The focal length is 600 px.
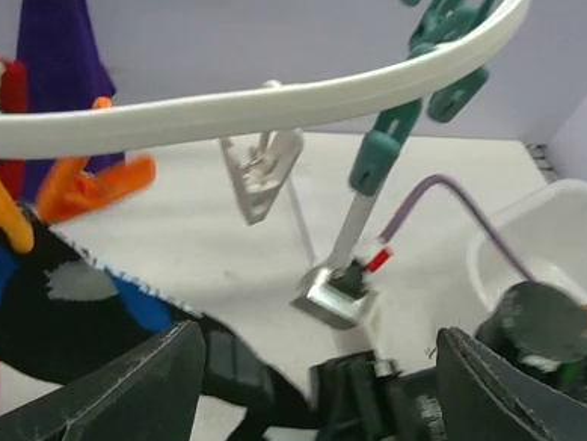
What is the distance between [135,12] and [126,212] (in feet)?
0.779

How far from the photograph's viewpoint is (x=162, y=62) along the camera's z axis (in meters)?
0.800

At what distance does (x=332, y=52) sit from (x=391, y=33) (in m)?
0.087

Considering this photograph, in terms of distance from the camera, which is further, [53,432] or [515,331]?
[515,331]

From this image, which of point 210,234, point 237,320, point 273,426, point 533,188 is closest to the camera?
point 273,426

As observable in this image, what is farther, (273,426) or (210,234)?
(210,234)

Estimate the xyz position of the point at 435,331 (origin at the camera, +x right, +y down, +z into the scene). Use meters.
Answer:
(0.186, 0.146, 0.761)

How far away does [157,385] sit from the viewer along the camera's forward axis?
0.375 feet

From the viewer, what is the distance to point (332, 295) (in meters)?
0.370

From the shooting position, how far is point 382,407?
13.47 inches

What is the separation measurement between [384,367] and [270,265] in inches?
16.78

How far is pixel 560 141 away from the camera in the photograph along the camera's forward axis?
3.634 feet

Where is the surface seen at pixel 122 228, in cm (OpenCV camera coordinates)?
(-20.6, 1.1, 73.7)

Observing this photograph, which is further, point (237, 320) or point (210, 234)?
point (210, 234)

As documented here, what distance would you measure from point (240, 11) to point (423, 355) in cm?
48.9

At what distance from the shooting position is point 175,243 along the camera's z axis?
74.2 centimetres

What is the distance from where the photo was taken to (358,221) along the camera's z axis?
0.664m

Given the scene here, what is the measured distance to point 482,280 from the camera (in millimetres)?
779

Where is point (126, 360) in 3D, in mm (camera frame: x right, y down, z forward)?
(-33, 27, 117)

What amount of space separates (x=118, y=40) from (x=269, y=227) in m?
0.296

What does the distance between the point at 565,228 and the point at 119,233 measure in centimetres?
61.6

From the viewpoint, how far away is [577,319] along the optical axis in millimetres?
321

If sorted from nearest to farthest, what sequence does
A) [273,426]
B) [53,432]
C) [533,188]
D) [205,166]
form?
[53,432] → [273,426] → [205,166] → [533,188]
